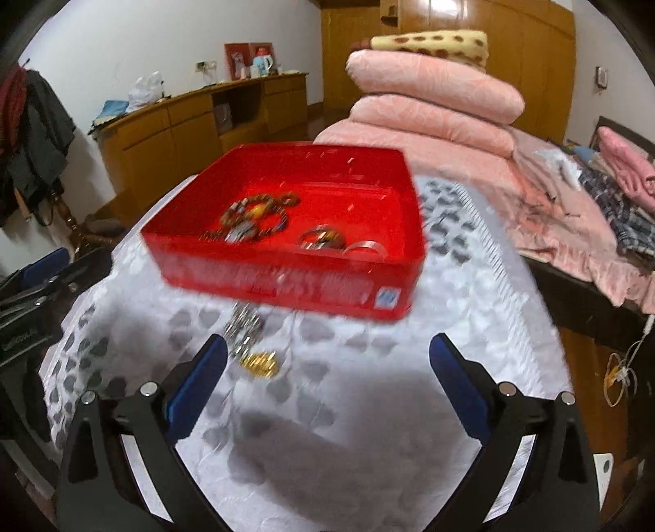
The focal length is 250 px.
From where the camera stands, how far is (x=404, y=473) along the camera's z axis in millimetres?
111

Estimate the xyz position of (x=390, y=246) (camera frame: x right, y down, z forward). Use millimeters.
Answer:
(65, -23, 261)

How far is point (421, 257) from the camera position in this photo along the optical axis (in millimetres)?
152

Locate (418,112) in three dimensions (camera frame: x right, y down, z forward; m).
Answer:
(0.308, -0.534, 0.702)

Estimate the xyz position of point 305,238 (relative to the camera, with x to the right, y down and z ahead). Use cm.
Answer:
(-2.5, -3.2, 26.8)

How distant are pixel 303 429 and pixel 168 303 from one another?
17.3 centimetres

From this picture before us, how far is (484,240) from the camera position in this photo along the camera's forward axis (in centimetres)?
26.6

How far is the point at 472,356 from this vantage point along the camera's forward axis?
0.167 metres

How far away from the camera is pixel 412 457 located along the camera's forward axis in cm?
11.9

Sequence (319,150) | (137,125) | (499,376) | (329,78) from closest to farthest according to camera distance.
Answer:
1. (499,376)
2. (319,150)
3. (137,125)
4. (329,78)

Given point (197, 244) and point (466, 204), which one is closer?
point (197, 244)

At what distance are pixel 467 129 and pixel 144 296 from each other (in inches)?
37.51

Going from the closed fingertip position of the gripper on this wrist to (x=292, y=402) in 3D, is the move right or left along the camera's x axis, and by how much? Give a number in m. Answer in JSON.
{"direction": "left", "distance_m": 0.026}

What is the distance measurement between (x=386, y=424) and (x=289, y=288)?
0.388 ft

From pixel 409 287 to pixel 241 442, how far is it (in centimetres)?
15.6

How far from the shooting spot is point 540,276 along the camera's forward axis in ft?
1.934

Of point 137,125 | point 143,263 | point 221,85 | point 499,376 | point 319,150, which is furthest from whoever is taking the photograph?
point 221,85

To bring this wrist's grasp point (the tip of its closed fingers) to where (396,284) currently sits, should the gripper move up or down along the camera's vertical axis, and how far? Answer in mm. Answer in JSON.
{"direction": "up", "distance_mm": 26}

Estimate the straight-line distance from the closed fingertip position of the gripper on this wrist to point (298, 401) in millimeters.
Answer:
61

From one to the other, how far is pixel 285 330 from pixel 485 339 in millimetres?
167

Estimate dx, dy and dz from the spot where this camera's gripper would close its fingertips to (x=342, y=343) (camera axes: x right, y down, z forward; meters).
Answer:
(0.009, 0.020, 0.054)

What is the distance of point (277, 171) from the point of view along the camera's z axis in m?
0.354

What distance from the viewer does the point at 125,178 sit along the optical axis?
1.059m

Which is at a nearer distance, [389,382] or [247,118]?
[389,382]

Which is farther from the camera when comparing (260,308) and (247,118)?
(247,118)

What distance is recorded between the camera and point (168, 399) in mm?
59

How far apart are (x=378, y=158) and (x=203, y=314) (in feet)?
0.936
